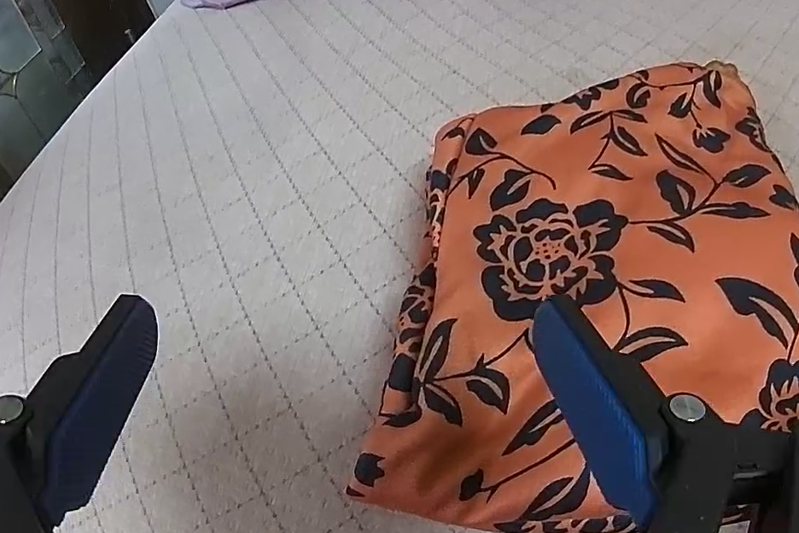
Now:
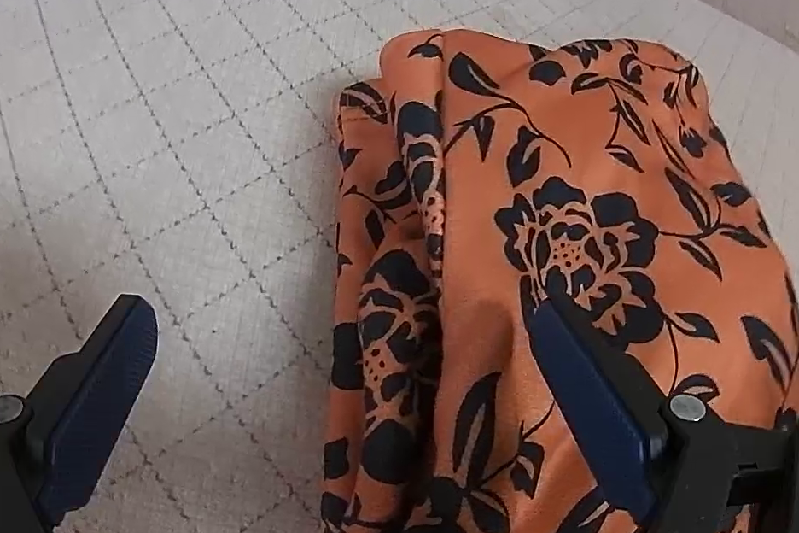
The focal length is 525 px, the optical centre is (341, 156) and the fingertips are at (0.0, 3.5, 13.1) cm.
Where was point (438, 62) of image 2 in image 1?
[460, 139]
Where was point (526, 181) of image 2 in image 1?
[509, 205]
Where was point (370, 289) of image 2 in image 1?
[412, 286]
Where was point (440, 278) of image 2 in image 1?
[437, 272]
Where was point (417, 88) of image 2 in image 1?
[443, 160]
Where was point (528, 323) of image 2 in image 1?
[495, 296]
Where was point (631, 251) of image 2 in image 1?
[599, 240]
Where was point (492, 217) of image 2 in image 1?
[471, 231]
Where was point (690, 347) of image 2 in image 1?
[645, 305]
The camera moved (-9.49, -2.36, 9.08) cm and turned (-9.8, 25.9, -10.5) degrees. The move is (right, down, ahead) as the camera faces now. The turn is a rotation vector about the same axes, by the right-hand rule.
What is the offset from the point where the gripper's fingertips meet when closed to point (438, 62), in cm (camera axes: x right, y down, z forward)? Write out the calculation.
Same point in image 1: (460, 139)
Lens distortion: small
With the camera's turn undone = (460, 139) rotated by (9.8, -25.9, 10.5) degrees = (229, 47)
Parallax in x = 229 - 438 = -209 px
Pixels from centre = 229 - 341 = -112 px
Depth = (focal length · move right - pixels from centre · move ahead) / parallax = (525 · (-9.49) - (-112) · 9.08) / (-209) = (-4982.25 - (-1016.96)) / (-209) = -3965.29 / (-209) = 19.0 cm
Right of the camera ≈ 3.6 cm
Down from the camera ≈ -3.5 cm
From the fingertips = (right, down, depth) - fingertips = (3.6, -3.5, 19.0) - (0.0, 3.5, 13.1) = (3.6, -7.0, 5.9) cm
Is that point where the fingertips would close? no
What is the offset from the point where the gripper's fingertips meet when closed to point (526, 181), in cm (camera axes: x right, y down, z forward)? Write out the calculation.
Same point in image 1: (509, 205)
Lens distortion: small
With the camera's turn undone = (509, 205) rotated by (9.8, -25.9, 10.5) degrees = (263, 121)
Parallax in x = 263 - 526 = -263 px
Pixels from centre = 263 - 341 = -78 px
Depth = (focal length · move right - pixels from centre · move ahead) / parallax = (525 · (-9.49) - (-78) · 9.08) / (-263) = (-4982.25 - (-708.24)) / (-263) = -4274.01 / (-263) = 16.3 cm
Right of the camera ≈ 6.0 cm
Down from the camera ≈ 0.8 cm
From the fingertips = (right, down, depth) - fingertips = (6.0, 0.8, 16.3) - (0.0, 3.5, 13.1) = (6.0, -2.7, 3.2) cm
Is that point where the fingertips would close? no
